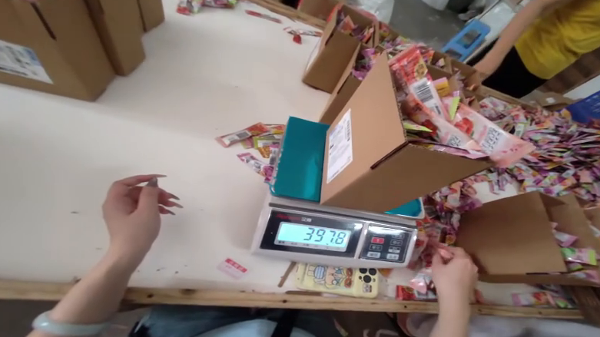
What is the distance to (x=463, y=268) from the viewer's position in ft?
1.184

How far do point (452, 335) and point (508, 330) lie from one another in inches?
21.46

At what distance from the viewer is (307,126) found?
17.82 inches

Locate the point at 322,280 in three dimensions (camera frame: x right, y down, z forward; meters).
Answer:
(0.036, 0.241, 0.374)

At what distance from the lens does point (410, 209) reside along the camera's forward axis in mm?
394

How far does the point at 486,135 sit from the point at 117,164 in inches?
20.87

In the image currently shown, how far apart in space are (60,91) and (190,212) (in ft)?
1.116

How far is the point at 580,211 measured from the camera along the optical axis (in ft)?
1.363

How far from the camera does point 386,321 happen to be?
3.081 ft

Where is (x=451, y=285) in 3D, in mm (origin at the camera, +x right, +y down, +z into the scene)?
(243, 247, 345)

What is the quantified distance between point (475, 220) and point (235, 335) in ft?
1.698

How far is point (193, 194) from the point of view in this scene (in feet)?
1.469

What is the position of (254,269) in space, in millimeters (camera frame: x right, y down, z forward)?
(-70, 208, 370)

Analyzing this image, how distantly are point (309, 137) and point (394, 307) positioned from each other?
40.3cm

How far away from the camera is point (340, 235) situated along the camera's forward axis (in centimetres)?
37.4

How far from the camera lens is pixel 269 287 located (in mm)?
362

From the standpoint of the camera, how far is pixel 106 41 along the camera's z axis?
0.485m

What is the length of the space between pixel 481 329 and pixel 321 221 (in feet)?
2.619
